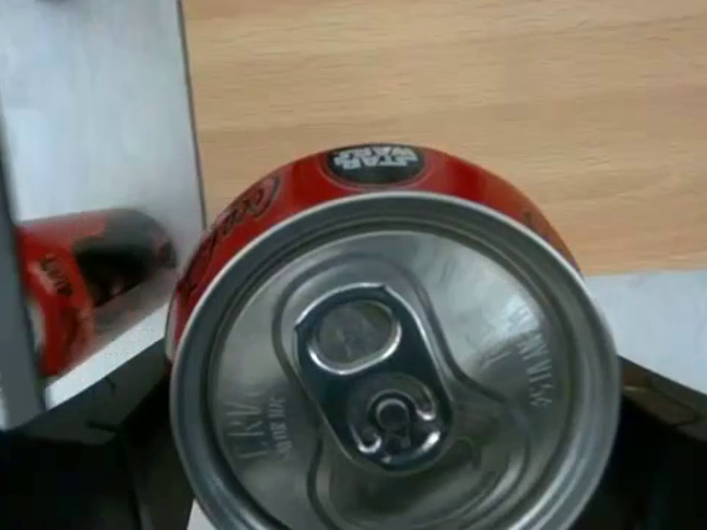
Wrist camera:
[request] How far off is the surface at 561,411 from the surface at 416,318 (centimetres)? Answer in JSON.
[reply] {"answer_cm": 2.4}
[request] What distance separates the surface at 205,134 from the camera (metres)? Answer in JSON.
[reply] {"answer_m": 0.220}
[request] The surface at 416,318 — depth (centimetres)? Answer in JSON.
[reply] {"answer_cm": 6.5}
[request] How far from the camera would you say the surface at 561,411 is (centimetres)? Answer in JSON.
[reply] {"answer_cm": 6.7}
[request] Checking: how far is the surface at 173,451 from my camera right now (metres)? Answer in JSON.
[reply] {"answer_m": 0.073}
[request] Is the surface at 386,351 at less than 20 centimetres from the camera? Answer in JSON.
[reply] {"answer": true}
